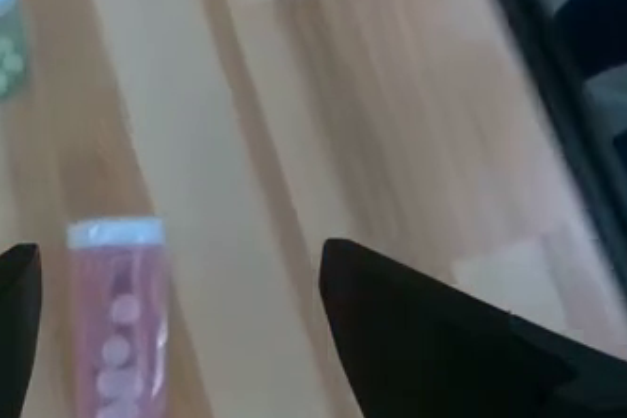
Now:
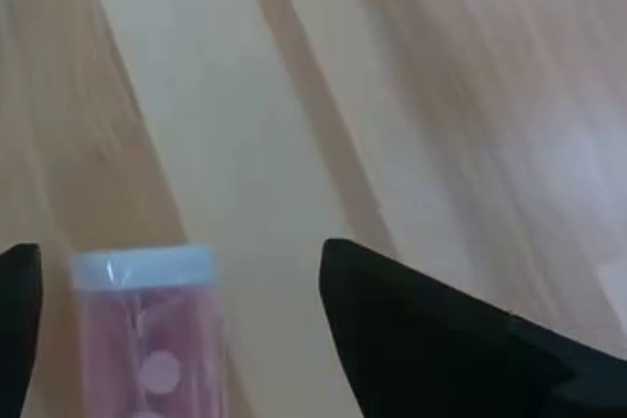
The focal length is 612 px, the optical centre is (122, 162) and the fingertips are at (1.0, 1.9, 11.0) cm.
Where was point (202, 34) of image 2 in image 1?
[177, 76]
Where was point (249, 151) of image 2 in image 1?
[203, 160]
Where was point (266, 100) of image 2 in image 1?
[218, 125]
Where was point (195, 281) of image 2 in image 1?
[151, 241]
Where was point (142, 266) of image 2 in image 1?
[115, 232]
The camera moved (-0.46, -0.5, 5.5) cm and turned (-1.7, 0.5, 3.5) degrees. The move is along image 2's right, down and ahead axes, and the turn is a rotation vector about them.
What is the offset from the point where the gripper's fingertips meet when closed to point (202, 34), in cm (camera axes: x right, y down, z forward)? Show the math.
In image 1: (177, 76)
Lens distortion: small
Without the rotation = (177, 76) rotated by (1.7, -0.5, -3.5) degrees = (166, 54)
Parallax in x = 166 - 202 = -36 px
Pixels from centre = 166 - 122 = 44 px
Depth = (focal length * move right - pixels from centre * move ahead) / parallax = (612 * (-0.46) - 44 * 5.5) / (-36) = (-281.52 - 242) / (-36) = -523.52 / (-36) = 14.5 cm
Right of the camera = (x - centre x) * depth / focal length = (202 - 122) * 14.5 / 612 = 1.9 cm
Down from the camera = (y - centre y) * depth / focal length = (34 - 162) * 14.5 / 612 = -3.0 cm
From the fingertips = (right, down, depth) - fingertips = (1.9, -3.0, 14.5) - (1.0, 1.9, 11.0) = (0.9, -4.9, 3.5) cm
If I closed now, would that point be between the fingertips? no
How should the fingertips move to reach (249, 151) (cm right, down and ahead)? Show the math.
In image 1: (203, 160)
Lens distortion: small
Without the rotation = (203, 160) rotated by (1.7, -0.5, -3.5) degrees = (197, 137)
Parallax in x = 197 - 249 = -52 px
Pixels from centre = 197 - 122 = 75 px
Depth = (focal length * move right - pixels from centre * move ahead) / parallax = (612 * (-0.46) - 75 * 5.5) / (-52) = (-281.52 - 412.5) / (-52) = -694.02 / (-52) = 13.3 cm
Right of the camera = (x - centre x) * depth / focal length = (249 - 122) * 13.3 / 612 = 2.8 cm
Down from the camera = (y - centre y) * depth / focal length = (151 - 162) * 13.3 / 612 = -0.2 cm
From the fingertips = (right, down, depth) - fingertips = (2.8, -0.2, 13.3) - (1.0, 1.9, 11.0) = (1.8, -2.1, 2.3) cm
If I closed now, would that point be between the fingertips? no
